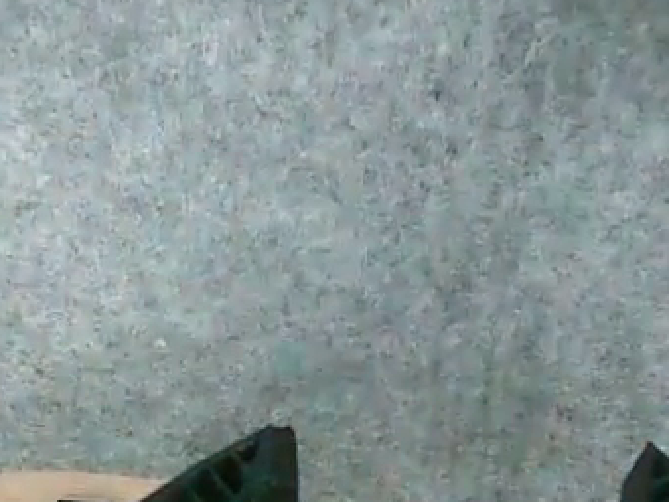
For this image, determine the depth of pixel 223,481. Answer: Pixel 223,481 sits about 0.118 m away.
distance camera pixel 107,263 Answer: Maybe 0.211 m.
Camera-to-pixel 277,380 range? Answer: I'd estimate 0.220 m.
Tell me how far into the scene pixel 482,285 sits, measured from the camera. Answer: Somewhere near 0.206 m.
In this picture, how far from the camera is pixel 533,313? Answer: About 0.207 m.
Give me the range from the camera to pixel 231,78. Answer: 0.192 m.
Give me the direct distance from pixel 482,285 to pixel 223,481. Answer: Somewhere around 0.104 m.
